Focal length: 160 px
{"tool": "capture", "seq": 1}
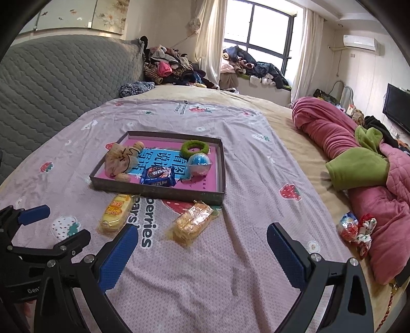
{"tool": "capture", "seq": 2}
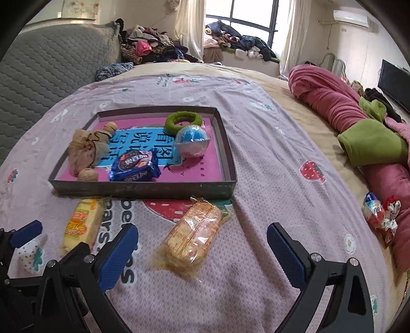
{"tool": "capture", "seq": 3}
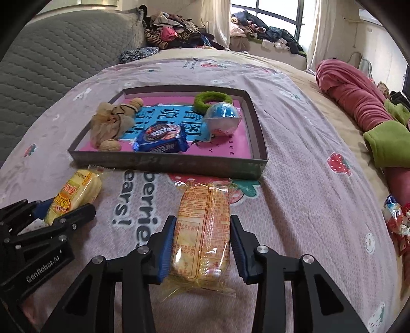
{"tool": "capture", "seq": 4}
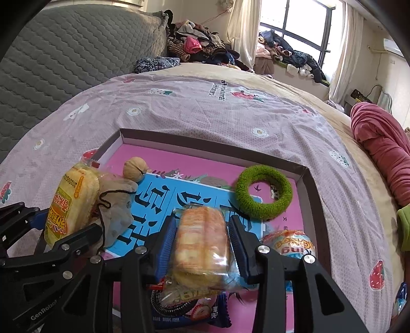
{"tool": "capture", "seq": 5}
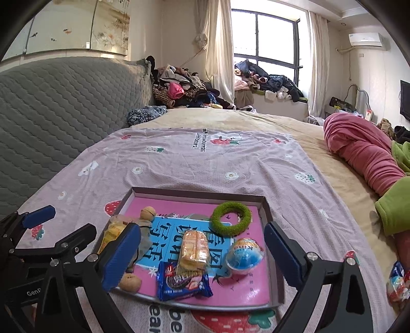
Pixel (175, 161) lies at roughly 48.0cm from the camera.
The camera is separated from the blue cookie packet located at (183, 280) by 18.2cm.
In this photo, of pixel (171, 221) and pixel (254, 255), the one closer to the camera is pixel (254, 255).
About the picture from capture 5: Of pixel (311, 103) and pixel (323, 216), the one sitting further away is pixel (311, 103).
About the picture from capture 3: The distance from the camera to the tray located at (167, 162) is 19.0cm.
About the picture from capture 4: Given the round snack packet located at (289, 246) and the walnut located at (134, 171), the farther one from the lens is the walnut.
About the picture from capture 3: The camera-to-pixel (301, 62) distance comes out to 175.2cm.
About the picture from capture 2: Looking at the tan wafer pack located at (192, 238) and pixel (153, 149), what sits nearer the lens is the tan wafer pack located at (192, 238).
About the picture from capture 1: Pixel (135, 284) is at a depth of 16.6cm.
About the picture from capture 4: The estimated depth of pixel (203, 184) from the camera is 19.9cm.
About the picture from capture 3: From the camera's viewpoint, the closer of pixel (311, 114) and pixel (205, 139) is pixel (205, 139).
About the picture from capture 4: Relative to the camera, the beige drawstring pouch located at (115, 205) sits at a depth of 13.1cm.
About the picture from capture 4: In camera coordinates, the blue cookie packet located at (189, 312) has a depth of 8.3cm.
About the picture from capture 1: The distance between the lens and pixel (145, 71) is 138.7cm.
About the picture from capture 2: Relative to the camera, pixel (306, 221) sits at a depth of 18.4cm.
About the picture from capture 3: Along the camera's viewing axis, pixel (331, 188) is 18.2cm out.
